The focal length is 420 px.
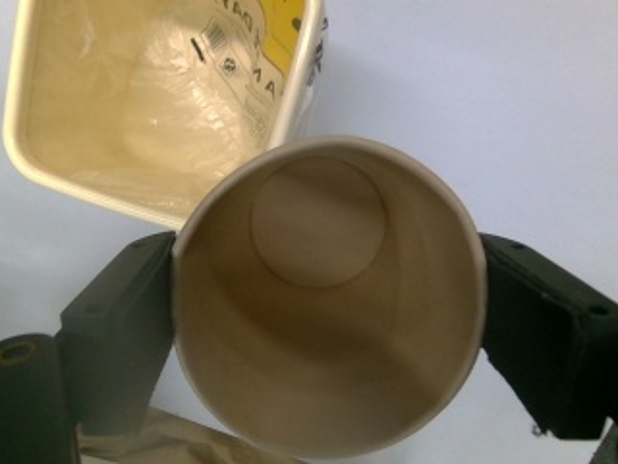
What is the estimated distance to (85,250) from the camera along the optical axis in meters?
0.390

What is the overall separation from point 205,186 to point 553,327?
28.3 centimetres

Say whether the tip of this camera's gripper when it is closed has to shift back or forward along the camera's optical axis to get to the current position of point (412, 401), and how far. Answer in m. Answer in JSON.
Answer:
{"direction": "back", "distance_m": 0.024}

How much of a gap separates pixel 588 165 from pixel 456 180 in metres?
0.111

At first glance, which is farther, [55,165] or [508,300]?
[55,165]

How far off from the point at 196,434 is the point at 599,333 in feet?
1.496

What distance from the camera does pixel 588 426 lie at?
0.071m

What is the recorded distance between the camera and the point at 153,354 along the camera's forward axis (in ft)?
0.250

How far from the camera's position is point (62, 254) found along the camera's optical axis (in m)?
0.391

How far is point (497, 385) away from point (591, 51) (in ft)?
1.006

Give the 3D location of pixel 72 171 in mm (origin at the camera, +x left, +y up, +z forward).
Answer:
(149, 38, 255)

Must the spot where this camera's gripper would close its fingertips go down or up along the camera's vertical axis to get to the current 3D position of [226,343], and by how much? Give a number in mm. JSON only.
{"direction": "down", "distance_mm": 19}

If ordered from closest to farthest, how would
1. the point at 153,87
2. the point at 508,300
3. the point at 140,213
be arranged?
1. the point at 508,300
2. the point at 140,213
3. the point at 153,87

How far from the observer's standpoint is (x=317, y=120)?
366mm

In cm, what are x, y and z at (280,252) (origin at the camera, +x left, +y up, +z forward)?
(1.1, -0.8, 16.4)

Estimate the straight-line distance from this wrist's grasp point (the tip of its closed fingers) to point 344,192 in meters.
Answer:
0.050

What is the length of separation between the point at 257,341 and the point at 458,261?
5.4 cm

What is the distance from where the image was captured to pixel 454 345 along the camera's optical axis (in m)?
0.088

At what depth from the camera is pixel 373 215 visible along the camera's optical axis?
6.27 inches

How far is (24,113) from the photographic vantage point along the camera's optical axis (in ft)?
0.765

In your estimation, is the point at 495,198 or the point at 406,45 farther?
the point at 495,198

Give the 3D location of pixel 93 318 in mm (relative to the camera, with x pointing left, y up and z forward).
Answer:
(32, -13, 60)

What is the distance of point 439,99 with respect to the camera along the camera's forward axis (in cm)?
36.3

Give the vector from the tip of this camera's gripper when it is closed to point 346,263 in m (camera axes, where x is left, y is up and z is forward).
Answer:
(-0.013, -0.006, 0.052)

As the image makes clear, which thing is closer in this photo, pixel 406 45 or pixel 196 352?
pixel 196 352

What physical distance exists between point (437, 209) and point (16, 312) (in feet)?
1.508

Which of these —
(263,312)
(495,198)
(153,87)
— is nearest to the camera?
(263,312)
